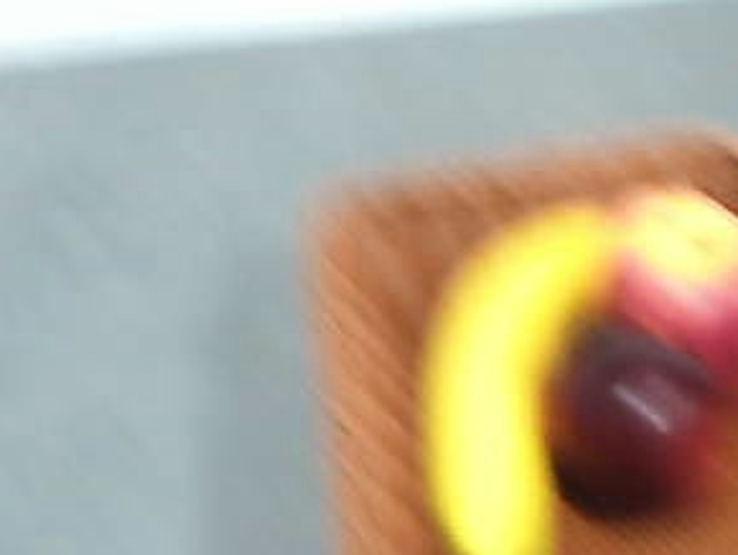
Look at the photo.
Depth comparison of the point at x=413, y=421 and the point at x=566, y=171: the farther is the point at x=566, y=171.
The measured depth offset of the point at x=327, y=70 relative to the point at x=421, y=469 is 35.1 cm.
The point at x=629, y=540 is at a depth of 39.0 cm.
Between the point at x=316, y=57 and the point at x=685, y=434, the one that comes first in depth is the point at x=685, y=434.
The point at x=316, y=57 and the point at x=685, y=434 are 47.0 cm apart.
